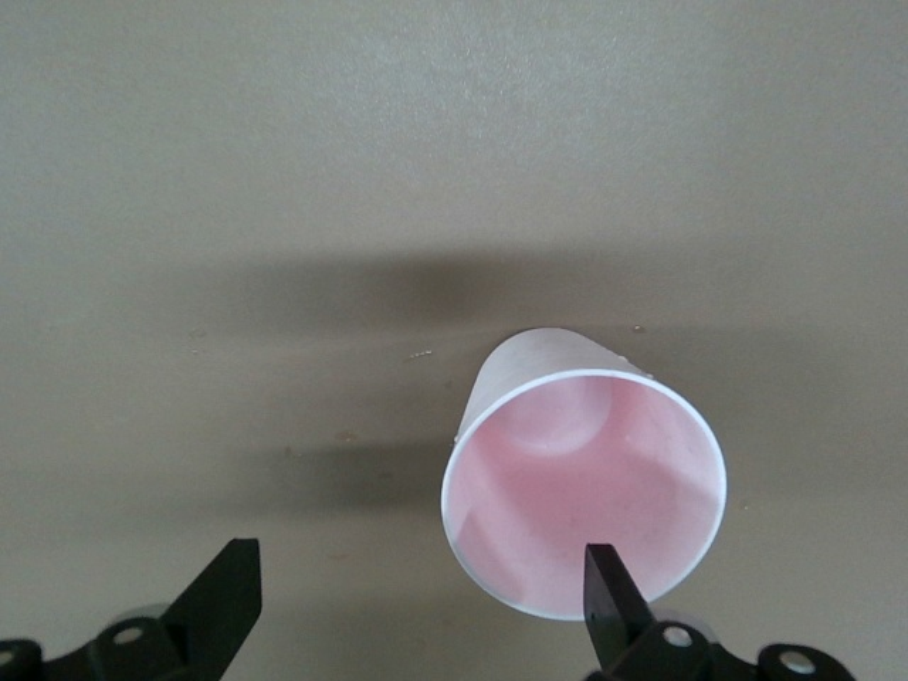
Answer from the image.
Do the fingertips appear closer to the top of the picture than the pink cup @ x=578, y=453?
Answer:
No.
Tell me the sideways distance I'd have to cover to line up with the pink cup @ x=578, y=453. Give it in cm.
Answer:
From here, 6.0 cm right.
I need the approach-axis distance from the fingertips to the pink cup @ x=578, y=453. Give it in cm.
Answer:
Around 6.5 cm to go.
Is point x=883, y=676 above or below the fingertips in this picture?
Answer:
Point x=883, y=676 appears below the fingertips in the picture.
